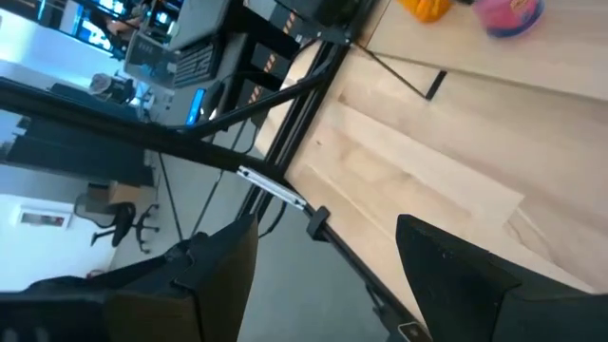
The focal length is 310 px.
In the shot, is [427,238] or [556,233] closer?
[427,238]

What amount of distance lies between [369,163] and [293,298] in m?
1.451

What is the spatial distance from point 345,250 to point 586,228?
0.302m

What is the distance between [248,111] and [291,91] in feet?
0.314

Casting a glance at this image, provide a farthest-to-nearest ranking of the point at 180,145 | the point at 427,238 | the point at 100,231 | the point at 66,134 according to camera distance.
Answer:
the point at 100,231
the point at 66,134
the point at 180,145
the point at 427,238

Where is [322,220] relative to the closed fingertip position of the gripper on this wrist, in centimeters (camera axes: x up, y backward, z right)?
(-6.6, -44.2, 2.9)

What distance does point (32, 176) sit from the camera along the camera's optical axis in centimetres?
424.4

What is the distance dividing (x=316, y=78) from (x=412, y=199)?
12.60 inches

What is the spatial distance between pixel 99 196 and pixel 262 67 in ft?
14.710

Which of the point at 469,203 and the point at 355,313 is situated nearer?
the point at 469,203

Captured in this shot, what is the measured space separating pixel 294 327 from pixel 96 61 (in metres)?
4.920

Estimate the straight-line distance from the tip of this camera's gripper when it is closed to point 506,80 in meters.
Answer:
0.214

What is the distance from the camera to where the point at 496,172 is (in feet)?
1.175

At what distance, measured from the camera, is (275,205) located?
2.638 feet

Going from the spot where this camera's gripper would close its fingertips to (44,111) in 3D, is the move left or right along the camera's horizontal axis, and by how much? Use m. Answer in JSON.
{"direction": "left", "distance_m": 0.375}

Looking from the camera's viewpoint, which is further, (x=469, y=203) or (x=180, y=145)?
(x=180, y=145)

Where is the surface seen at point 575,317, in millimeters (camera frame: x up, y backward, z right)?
(-22, -46, 41)

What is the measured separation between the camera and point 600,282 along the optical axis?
0.892 feet

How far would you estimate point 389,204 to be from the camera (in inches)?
18.13

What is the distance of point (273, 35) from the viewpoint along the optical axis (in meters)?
0.954

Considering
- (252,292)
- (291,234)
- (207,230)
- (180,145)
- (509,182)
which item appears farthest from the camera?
(207,230)

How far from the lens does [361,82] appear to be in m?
0.570

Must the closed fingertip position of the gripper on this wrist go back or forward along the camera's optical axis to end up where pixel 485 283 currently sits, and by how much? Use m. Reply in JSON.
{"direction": "back", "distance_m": 0.046}

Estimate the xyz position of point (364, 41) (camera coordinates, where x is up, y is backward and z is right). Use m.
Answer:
(0.247, -0.577, 0.120)

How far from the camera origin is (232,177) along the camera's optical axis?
274.2 centimetres

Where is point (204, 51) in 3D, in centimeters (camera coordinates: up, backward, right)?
(41.2, -104.4, -32.5)

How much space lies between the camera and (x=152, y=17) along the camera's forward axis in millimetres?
3548
